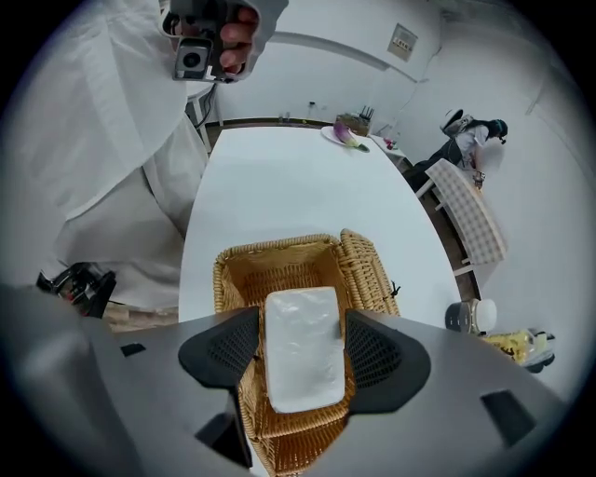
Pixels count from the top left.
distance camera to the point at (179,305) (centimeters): 16.3
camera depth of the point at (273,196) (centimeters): 27.4
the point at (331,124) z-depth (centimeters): 200.1
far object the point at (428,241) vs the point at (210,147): point at (210,147)
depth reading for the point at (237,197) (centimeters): 26.2
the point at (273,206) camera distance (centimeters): 26.3
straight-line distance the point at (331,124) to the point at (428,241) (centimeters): 263.5
